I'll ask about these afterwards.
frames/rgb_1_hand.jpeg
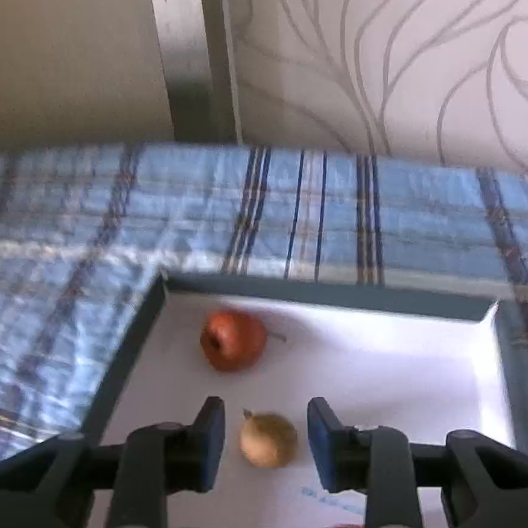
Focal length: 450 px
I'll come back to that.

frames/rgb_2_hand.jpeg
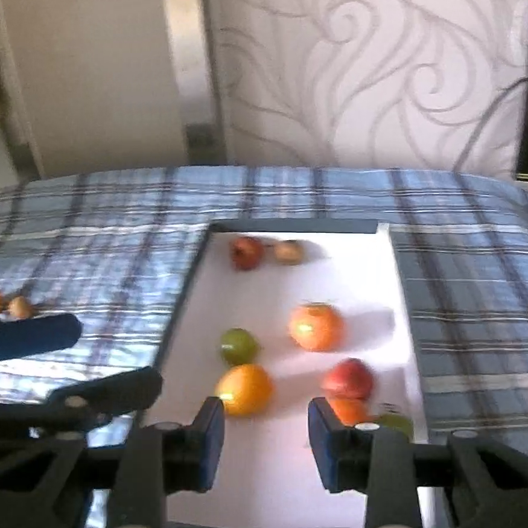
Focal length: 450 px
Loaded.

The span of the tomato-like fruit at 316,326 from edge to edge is 43mm.
